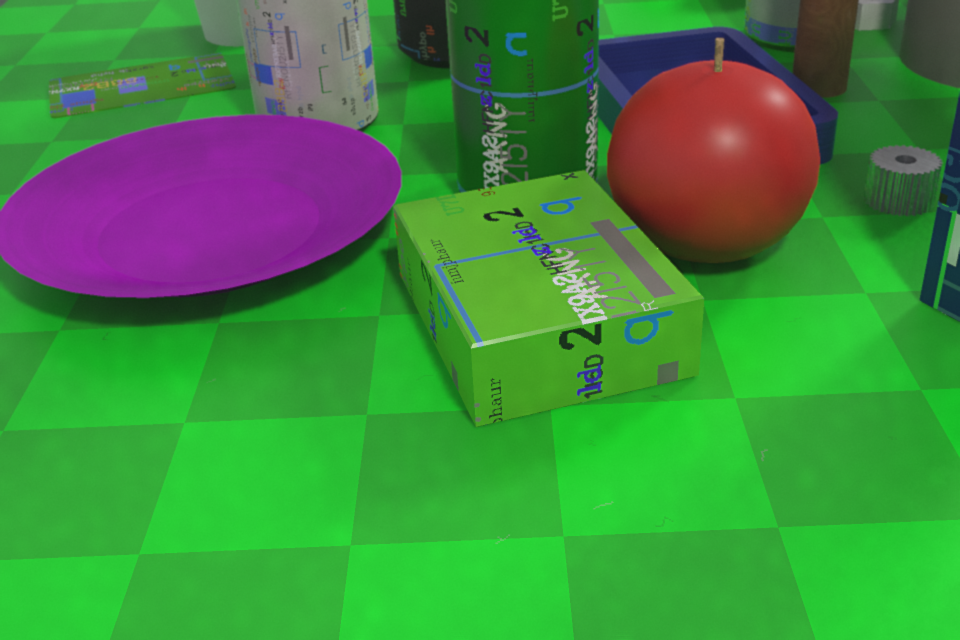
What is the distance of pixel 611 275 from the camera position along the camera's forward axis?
0.319 metres

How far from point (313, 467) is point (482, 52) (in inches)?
6.20

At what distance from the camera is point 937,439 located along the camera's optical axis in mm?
294

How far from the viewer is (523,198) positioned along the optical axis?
36.2 cm

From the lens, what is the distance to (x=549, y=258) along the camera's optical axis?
1.078 ft

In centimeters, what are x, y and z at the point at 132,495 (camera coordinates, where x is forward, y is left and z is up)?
(29.1, 9.1, -4.6)

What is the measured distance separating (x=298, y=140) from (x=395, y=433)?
0.589ft

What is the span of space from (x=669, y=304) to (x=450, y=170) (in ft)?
0.542

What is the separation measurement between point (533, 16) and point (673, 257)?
93 millimetres

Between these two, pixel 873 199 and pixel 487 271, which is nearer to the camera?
pixel 487 271

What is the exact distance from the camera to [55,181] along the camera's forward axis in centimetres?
42.0

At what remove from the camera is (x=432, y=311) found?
33.4 cm

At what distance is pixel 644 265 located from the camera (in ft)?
1.058

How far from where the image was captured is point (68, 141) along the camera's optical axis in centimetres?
49.2

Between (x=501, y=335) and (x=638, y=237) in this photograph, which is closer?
(x=501, y=335)

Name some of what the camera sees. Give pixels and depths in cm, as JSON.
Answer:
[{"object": "gear", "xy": [902, 180], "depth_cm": 39.1}, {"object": "card", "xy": [138, 85], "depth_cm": 54.4}]

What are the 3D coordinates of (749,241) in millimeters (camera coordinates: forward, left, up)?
(350, -84, 25)

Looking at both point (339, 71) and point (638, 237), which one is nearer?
point (638, 237)
